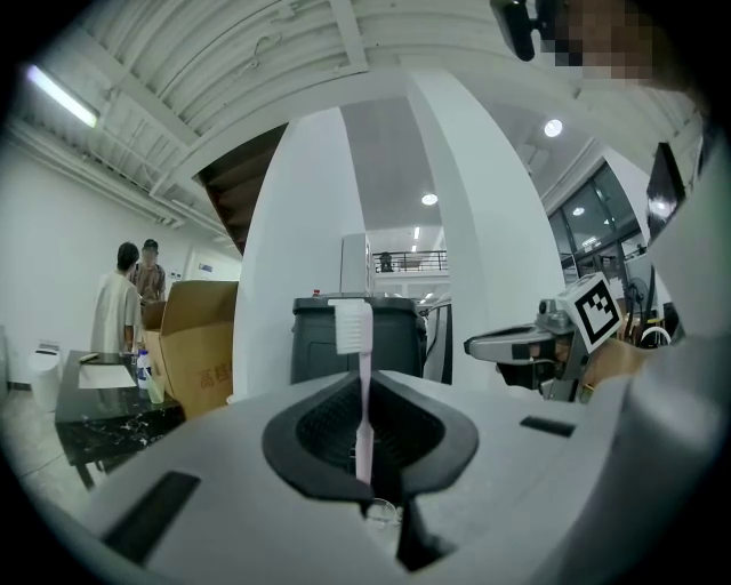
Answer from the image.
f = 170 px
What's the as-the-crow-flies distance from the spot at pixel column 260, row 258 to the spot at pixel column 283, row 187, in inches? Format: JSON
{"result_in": 18.5}
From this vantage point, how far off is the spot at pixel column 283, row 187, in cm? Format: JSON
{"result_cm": 86.6}
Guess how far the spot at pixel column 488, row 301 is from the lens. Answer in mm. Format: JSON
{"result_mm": 278}
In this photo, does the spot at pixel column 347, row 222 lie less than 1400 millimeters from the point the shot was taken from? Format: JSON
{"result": false}
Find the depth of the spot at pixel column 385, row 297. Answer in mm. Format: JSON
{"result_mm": 598}
